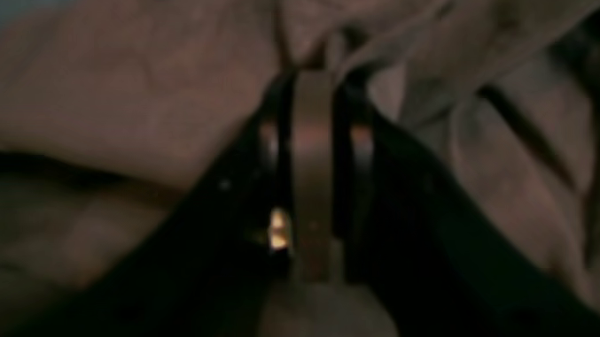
**Question:** Who's farther from the camera here, the point at (x=561, y=196) or the point at (x=460, y=219)?
Options: the point at (x=460, y=219) | the point at (x=561, y=196)
**Answer:** the point at (x=561, y=196)

**Question:** Distance to the point at (x=520, y=114) exceeds distance to the point at (x=483, y=248) by how much?
Options: 1.4 inches | 0.7 inches | 2.7 inches
**Answer:** 2.7 inches

**Question:** Range to the point at (x=438, y=90)?
Options: 7.7 inches | 5.3 inches | 11.0 inches
**Answer:** 5.3 inches

